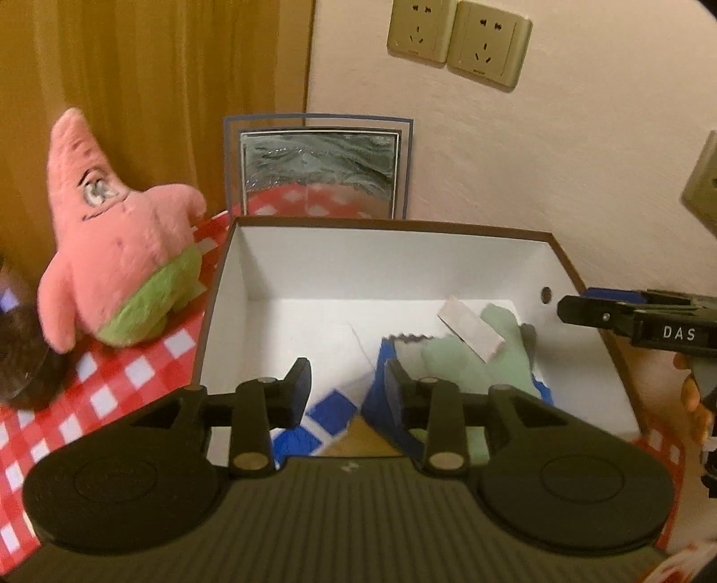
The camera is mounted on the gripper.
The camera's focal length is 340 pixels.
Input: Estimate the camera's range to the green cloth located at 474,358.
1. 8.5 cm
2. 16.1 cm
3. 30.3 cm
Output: 3
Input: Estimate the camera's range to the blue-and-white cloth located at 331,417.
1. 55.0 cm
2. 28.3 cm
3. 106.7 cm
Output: 2
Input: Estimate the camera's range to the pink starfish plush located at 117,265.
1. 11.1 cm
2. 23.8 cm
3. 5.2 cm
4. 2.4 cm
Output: 2
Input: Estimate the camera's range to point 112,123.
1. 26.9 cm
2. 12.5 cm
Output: 1
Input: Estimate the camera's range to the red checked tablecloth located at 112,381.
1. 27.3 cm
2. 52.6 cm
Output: 1
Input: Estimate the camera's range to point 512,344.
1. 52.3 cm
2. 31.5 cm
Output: 2
